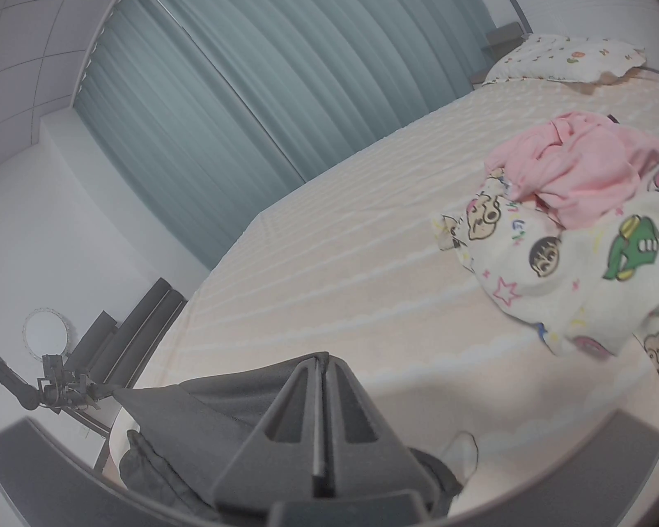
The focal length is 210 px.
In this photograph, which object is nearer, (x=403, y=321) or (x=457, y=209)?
(x=403, y=321)

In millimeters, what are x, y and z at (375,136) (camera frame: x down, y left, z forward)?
(-812, -304, 1229)

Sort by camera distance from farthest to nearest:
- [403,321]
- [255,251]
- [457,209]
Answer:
[255,251] → [457,209] → [403,321]

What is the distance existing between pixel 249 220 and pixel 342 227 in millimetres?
1547

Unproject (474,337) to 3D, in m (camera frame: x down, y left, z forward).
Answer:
(0.069, -0.134, 0.171)

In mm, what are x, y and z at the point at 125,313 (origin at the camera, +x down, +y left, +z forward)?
(492, 1851, 1423)

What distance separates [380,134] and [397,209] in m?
1.104

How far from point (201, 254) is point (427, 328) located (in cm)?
245.0

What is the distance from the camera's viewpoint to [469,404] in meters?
0.135

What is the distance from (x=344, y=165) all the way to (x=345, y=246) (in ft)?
2.369

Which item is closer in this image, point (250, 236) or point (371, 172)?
point (371, 172)

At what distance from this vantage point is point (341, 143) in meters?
1.284

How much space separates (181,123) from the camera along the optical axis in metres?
1.232

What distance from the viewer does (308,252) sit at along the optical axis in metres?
0.486

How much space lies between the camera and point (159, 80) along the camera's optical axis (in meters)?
0.973

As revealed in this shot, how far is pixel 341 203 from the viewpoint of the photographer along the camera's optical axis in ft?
1.969

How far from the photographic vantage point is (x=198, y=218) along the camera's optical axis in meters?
1.826

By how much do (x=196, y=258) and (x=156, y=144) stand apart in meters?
1.262

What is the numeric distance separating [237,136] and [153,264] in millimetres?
1478

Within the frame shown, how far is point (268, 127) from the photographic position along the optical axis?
1267 millimetres

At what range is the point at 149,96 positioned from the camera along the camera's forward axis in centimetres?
104.4

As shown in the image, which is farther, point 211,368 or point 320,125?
point 320,125

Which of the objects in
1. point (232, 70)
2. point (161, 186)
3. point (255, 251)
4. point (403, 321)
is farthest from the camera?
point (161, 186)
